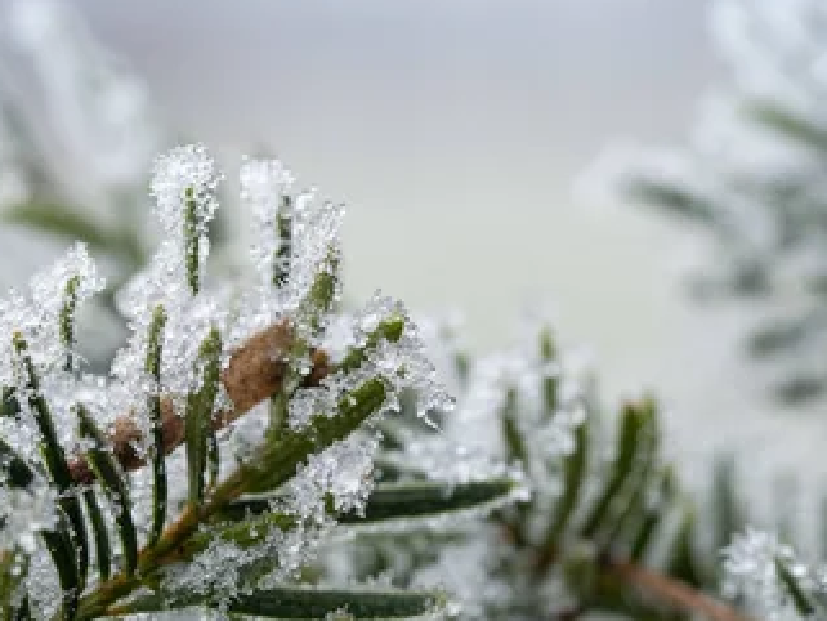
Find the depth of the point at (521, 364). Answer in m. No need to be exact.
0.23 meters.

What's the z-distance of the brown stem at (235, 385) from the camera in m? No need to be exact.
0.19 meters.

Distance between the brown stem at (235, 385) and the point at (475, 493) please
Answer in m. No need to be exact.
0.03 meters.

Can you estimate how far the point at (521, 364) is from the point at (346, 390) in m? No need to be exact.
0.05 meters.

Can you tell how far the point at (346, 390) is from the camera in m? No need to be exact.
0.18 meters.

